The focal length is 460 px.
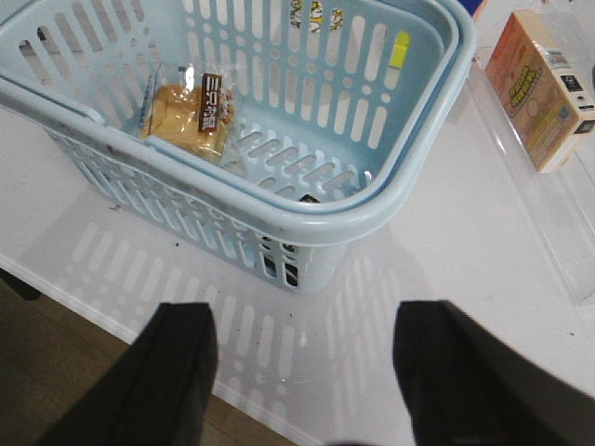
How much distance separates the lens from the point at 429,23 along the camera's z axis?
33.7 centimetres

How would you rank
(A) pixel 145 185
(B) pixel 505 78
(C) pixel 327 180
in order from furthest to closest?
(B) pixel 505 78 > (C) pixel 327 180 > (A) pixel 145 185

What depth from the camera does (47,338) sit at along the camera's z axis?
1.172m

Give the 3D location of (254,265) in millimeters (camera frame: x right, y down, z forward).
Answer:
(-35, 46, 393)

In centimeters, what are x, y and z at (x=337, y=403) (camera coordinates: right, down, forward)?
(3.3, 15.0, 36.0)

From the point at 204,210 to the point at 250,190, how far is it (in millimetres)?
96

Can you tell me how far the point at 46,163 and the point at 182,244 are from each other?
0.177m

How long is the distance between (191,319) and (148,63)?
0.421 m

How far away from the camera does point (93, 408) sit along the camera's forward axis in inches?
3.03

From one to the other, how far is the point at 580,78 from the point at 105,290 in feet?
1.563

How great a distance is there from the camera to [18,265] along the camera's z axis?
414 millimetres

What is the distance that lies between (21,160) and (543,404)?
52.2 cm

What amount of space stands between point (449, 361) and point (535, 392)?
19 millimetres

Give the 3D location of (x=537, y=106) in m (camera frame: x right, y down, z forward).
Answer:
(0.243, -0.106, 0.462)

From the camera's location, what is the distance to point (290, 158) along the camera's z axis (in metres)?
0.478

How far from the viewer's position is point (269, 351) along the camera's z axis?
1.246ft

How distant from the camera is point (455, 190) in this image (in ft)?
1.540

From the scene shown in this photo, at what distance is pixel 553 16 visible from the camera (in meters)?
0.481

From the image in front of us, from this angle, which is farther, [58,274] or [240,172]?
[240,172]

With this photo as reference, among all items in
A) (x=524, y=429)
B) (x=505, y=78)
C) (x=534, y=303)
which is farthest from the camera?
(x=505, y=78)

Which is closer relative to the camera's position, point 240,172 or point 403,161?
point 403,161

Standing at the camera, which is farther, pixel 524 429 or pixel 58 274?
pixel 58 274

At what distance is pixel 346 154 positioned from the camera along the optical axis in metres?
0.477
